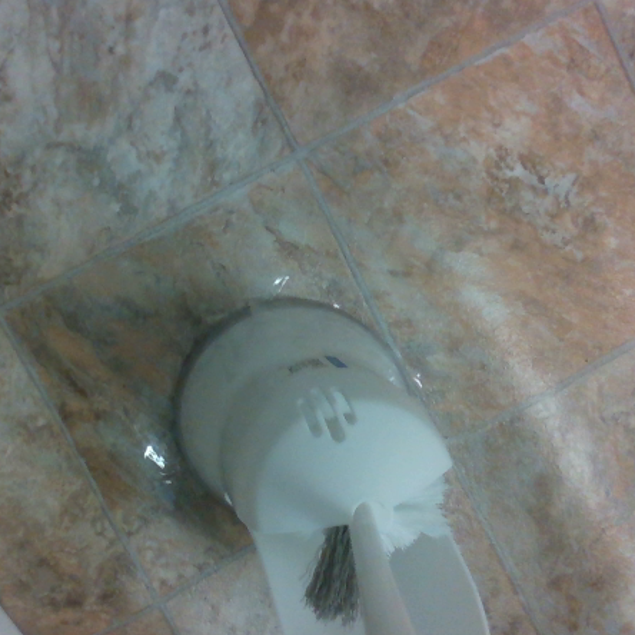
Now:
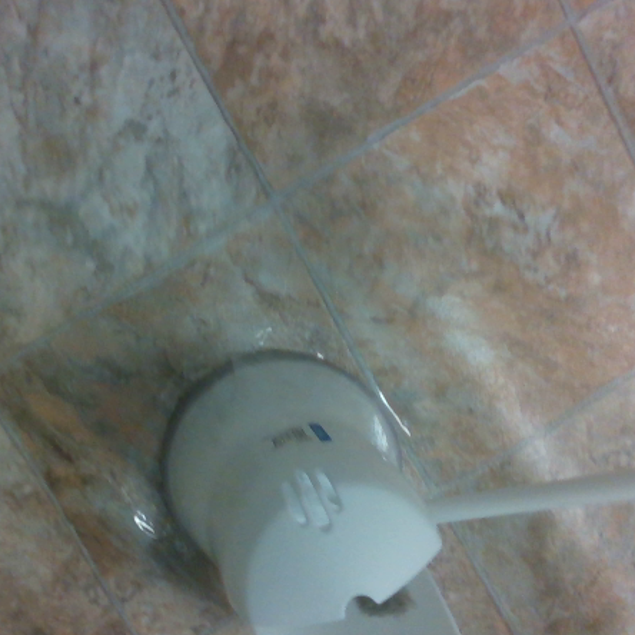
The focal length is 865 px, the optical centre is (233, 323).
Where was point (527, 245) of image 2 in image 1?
[545, 207]
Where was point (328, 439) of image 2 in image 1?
[343, 366]
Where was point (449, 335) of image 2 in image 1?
[464, 293]
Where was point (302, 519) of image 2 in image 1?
[316, 430]
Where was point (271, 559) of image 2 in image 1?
[283, 467]
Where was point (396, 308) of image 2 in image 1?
[414, 262]
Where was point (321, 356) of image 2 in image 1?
[337, 306]
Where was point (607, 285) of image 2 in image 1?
[623, 249]
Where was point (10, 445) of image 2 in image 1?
[28, 379]
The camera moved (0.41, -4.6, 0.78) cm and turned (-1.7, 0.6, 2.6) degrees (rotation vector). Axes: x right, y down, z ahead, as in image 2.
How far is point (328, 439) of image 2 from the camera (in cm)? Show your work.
In image 1: (343, 366)
Lens distortion: small
Corrected for the turn = (343, 366) rotated by (1.7, -0.6, -2.6) degrees = (335, 335)
Parallax in y = 335 - 439 = -104 px
Pixels from centre = 335 - 323 = 12 px
Depth = (focal length · move down - pixels from centre · move ahead) / parallax = (865 · (-4.6) - 12 · 0.78) / (-104) = (-3979 - 9.36) / (-104) = -3988.36 / (-104) = 38.3 cm
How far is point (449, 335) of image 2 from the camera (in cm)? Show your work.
In image 1: (464, 293)
Lens distortion: small
Corrected for the turn = (464, 293) rotated by (1.7, -0.6, -2.6) degrees = (453, 257)
Parallax in y = 257 - 335 = -78 px
Pixels from centre = 257 - 323 = -66 px
Depth = (focal length · move down - pixels from centre · move ahead) / parallax = (865 · (-4.6) - (-66) · 0.78) / (-78) = (-3979 - (-51.48)) / (-78) = -3927.52 / (-78) = 50.4 cm
